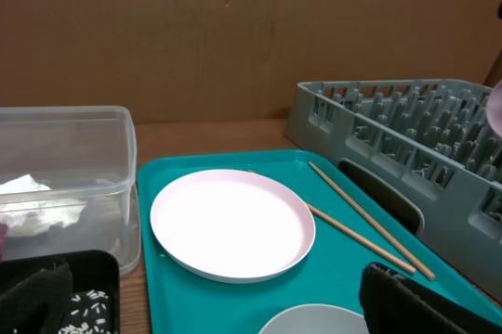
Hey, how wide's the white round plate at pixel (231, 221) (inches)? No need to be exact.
~7 inches
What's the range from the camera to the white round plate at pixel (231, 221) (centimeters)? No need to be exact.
~36 centimeters
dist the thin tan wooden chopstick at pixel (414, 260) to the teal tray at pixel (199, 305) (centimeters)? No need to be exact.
~24 centimeters
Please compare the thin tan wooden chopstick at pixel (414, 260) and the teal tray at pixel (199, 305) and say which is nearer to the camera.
the teal tray
